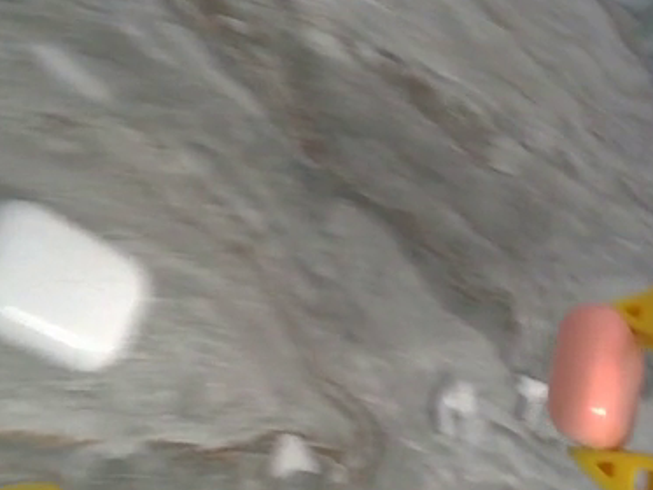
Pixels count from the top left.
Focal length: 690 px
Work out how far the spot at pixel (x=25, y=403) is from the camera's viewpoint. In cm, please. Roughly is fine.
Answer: approx. 23 cm
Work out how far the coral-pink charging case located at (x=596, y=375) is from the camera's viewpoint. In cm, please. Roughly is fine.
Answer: approx. 22 cm
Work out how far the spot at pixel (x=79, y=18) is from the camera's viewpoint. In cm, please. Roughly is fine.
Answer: approx. 28 cm
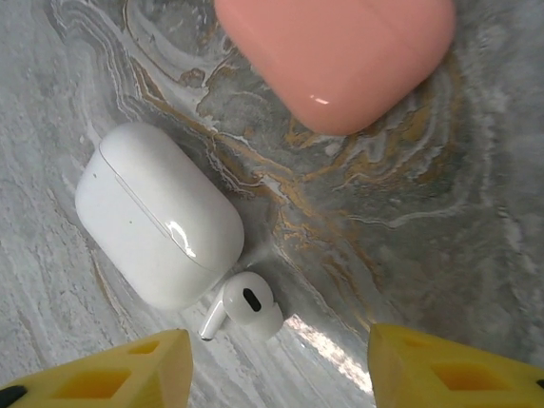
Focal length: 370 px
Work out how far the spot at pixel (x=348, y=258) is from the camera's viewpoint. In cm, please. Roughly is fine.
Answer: approx. 11 cm
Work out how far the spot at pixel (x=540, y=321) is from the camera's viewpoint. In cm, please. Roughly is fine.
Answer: approx. 9 cm
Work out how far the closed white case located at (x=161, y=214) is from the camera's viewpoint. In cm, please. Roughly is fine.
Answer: approx. 11 cm
